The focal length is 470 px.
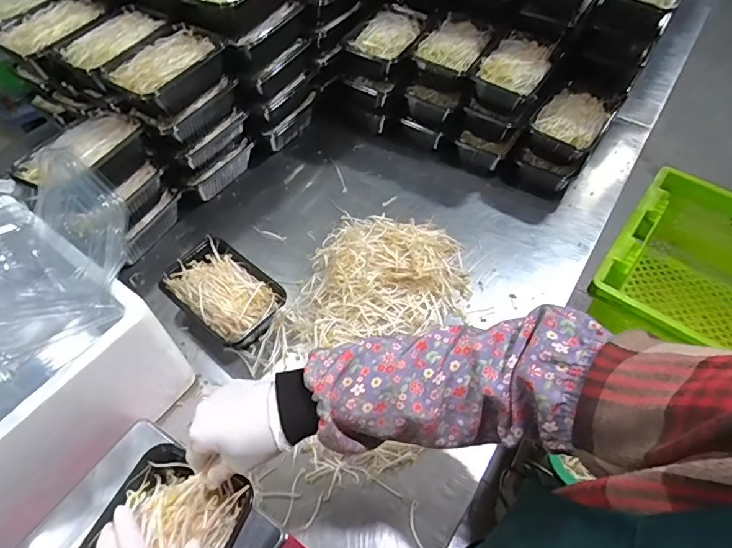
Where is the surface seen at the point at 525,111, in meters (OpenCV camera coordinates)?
(0.286, -0.292, 0.849)

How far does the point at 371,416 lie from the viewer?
1.277ft

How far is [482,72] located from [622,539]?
0.767 meters

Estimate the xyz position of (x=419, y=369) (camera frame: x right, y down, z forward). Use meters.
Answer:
(0.044, 0.080, 0.395)

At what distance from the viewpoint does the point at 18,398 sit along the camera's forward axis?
18.79 inches

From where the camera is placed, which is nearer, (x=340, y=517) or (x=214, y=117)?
(x=340, y=517)

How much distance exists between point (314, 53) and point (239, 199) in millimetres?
336

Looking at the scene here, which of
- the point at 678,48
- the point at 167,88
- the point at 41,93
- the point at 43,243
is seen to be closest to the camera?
the point at 43,243

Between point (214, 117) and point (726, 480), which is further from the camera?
point (214, 117)

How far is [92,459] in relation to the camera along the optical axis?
1.915 feet

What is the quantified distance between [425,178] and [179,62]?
495 millimetres

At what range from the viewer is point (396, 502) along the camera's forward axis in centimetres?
60.0

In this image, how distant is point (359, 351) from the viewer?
0.407 meters

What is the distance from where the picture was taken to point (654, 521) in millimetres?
254

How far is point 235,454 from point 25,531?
346 millimetres

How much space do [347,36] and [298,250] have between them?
410 millimetres

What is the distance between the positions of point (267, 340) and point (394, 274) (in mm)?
225

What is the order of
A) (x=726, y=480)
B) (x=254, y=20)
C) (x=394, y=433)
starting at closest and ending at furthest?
1. (x=726, y=480)
2. (x=394, y=433)
3. (x=254, y=20)

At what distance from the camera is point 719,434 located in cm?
23.9

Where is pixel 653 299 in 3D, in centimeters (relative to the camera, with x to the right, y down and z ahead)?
(65.1, 5.7, 107.2)

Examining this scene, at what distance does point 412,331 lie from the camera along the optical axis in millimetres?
746

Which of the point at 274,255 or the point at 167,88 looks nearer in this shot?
the point at 167,88

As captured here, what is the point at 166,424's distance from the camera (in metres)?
0.649
